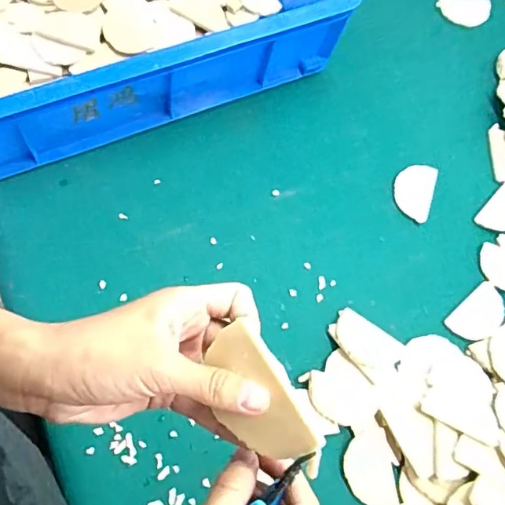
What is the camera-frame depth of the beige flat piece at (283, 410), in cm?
24.9
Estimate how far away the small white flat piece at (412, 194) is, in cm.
58.7
